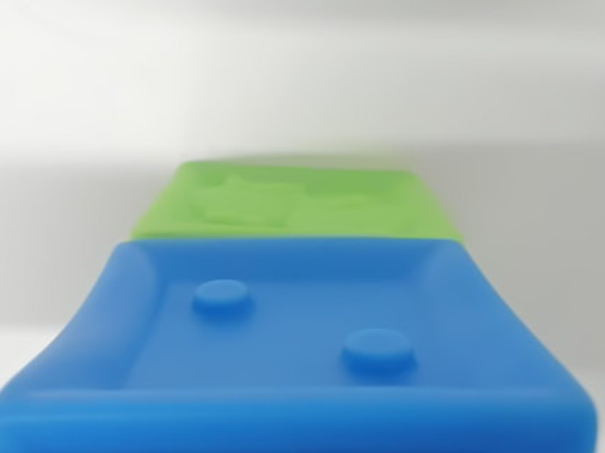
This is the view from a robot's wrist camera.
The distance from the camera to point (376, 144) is 0.16 m.
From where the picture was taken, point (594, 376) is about 0.17 m away.
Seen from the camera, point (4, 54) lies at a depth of 0.16 m.
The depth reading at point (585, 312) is 0.17 m.
